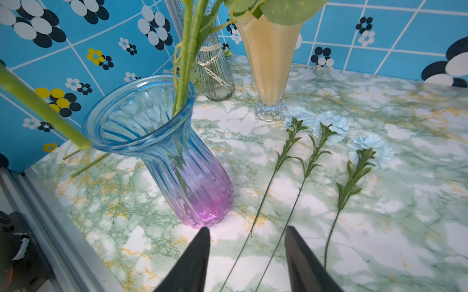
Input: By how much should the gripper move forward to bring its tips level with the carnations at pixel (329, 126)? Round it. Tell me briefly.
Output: To be level with the carnations at pixel (329, 126), the gripper must still advance 0.26 meters.
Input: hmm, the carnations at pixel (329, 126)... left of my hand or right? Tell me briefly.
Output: To line up with the carnations at pixel (329, 126), the gripper must shift right.
